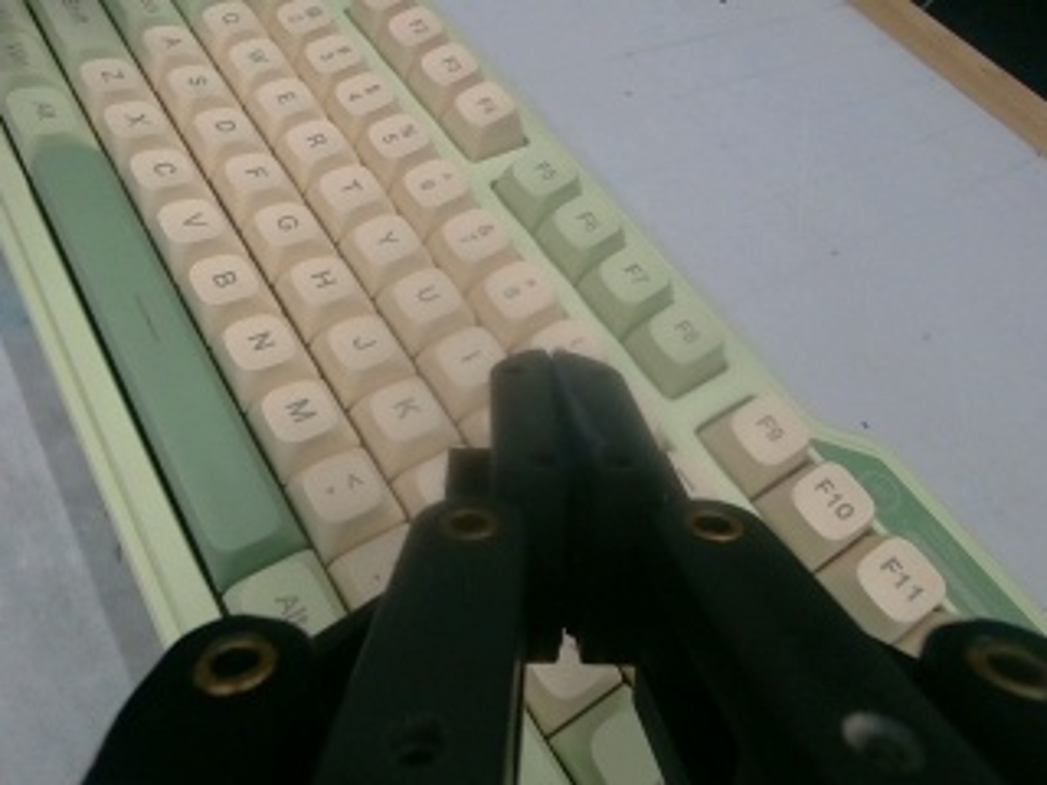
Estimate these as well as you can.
Please compare the keyboard at (x=302, y=224) and the green space bar at (x=227, y=495) and say which is nearer to the camera. green space bar
